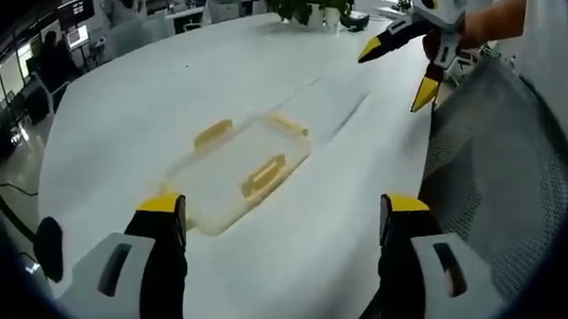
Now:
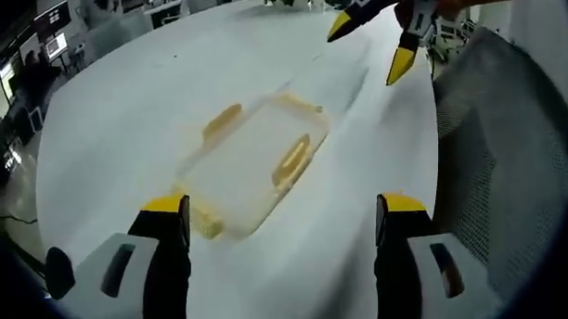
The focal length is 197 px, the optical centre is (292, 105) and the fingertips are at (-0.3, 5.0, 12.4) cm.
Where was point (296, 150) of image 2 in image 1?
[268, 168]
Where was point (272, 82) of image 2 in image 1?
[270, 100]
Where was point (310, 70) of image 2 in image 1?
[307, 93]
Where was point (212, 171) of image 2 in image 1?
[196, 175]
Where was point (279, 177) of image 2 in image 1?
[250, 189]
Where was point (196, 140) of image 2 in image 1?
[188, 146]
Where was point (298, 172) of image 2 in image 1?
[270, 188]
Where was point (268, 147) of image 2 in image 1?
[249, 162]
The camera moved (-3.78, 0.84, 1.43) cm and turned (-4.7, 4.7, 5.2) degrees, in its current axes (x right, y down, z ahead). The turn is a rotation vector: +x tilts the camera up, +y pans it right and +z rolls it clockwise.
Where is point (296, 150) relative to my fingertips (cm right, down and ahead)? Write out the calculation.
Same point in image 1: (268, 168)
Lens distortion: small
Corrected for the turn = (268, 168) rotated by (4.7, -4.7, -5.2) degrees = (257, 154)
Shift in x = 257 - 296 = -39 px
Pixels from centre = 257 - 292 = -35 px
Depth = (focal length * move right - pixels from centre * move ahead) / shift = (197 * (-3.78) - (-35) * 1.43) / (-39) = (-744.66 - (-50.05)) / (-39) = -694.61 / (-39) = 17.8 cm
Right of the camera = (x - centre x) * depth / focal length = (296 - 292) * 17.8 / 197 = 0.4 cm
Down from the camera = (y - centre y) * depth / focal length = (150 - 105) * 17.8 / 197 = 4.1 cm
Offset = (right, down, depth) - fingertips = (0.4, 4.1, 17.8) - (-0.3, 5.0, 12.4) = (0.7, -0.9, 5.4) cm
Would the fingertips close on that exact spot? no
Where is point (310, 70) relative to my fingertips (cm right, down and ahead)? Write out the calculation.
Same point in image 1: (307, 93)
Lens distortion: small
Corrected for the turn = (307, 93) rotated by (4.7, -4.7, -5.2) degrees = (289, 76)
Shift in x = 289 - 310 = -21 px
Pixels from centre = 289 - 292 = -3 px
Depth = (focal length * move right - pixels from centre * move ahead) / shift = (197 * (-3.78) - (-3) * 1.43) / (-21) = (-744.66 - (-4.29)) / (-21) = -740.37 / (-21) = 35.3 cm
Right of the camera = (x - centre x) * depth / focal length = (310 - 292) * 35.3 / 197 = 3.2 cm
Down from the camera = (y - centre y) * depth / focal length = (70 - 105) * 35.3 / 197 = -6.3 cm
Offset = (right, down, depth) - fingertips = (3.2, -6.3, 35.3) - (-0.3, 5.0, 12.4) = (3.5, -11.3, 22.9) cm
Would the fingertips close on that exact spot? no
